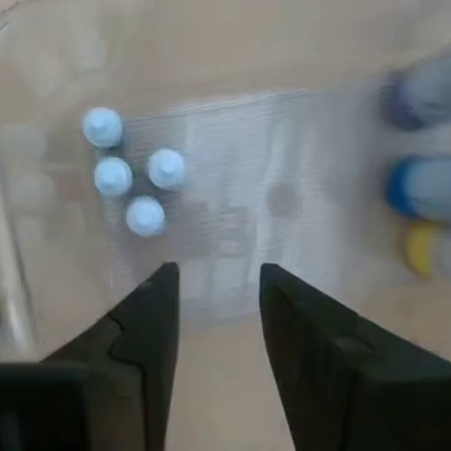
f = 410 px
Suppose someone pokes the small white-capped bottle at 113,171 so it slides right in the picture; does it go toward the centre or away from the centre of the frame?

toward the centre

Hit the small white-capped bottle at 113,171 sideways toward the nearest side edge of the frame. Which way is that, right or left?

left

